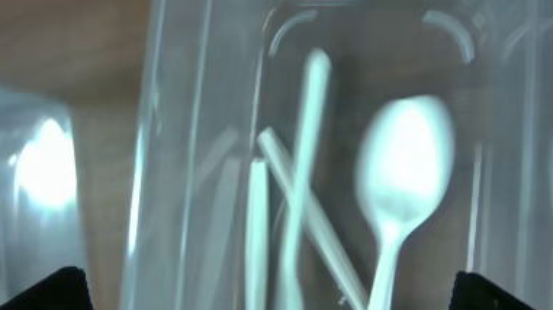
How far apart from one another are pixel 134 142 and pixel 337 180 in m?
0.12

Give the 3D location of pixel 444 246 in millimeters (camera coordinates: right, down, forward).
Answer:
(80, 44, 230)

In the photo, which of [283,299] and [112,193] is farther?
[112,193]

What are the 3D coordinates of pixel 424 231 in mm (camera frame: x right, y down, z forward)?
(72, 36, 232)

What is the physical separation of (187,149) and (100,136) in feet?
0.35

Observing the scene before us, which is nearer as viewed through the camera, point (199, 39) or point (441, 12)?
point (199, 39)

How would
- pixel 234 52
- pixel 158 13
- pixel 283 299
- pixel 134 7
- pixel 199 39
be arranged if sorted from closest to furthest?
pixel 158 13 < pixel 199 39 < pixel 234 52 < pixel 283 299 < pixel 134 7

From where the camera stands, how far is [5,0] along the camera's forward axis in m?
0.29

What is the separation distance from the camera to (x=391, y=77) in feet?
0.77

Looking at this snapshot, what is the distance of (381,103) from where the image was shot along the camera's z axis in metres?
0.24

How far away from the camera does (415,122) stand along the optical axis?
0.759ft

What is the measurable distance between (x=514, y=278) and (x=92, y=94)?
243mm

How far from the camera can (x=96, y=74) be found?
0.27m

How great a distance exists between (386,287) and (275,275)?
56 mm

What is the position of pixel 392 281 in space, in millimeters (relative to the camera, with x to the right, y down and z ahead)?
(57, 61, 236)

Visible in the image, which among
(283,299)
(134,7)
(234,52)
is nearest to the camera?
(234,52)

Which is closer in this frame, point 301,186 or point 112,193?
point 301,186

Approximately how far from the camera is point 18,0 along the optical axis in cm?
28.6

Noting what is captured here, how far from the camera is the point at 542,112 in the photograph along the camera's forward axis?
221 mm

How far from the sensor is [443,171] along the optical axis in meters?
0.23

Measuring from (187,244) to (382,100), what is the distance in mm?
117

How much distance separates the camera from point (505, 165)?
0.735 ft

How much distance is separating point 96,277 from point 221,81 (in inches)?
5.51
